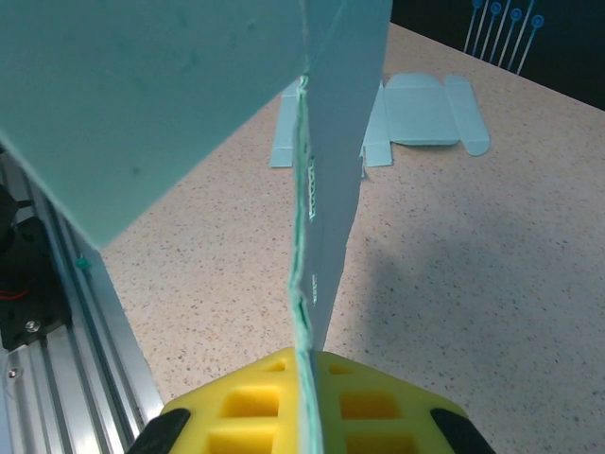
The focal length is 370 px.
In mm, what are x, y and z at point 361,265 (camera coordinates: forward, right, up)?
(427, 66, -40)

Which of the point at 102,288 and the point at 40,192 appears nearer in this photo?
the point at 102,288

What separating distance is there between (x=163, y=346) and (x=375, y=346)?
8.76 inches

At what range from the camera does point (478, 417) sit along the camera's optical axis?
0.319 m

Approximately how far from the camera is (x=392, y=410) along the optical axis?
0.067 meters

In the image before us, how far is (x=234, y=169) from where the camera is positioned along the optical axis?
552 mm

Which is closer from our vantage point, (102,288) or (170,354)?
(170,354)

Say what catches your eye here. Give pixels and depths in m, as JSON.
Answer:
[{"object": "flat blank", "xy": [416, 113], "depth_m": 0.579}]

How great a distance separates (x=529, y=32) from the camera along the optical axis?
57.4 centimetres

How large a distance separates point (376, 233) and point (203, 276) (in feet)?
0.705

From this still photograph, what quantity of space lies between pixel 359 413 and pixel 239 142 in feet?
1.837

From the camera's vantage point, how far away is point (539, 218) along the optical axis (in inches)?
17.29

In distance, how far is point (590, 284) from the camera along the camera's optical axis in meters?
0.381

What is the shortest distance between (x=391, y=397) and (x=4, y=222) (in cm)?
46.6

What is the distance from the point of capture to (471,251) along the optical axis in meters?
0.422

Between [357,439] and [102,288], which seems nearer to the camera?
[357,439]

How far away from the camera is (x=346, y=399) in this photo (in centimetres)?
7.1

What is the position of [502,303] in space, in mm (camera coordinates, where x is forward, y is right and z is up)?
(380, 205, -75)
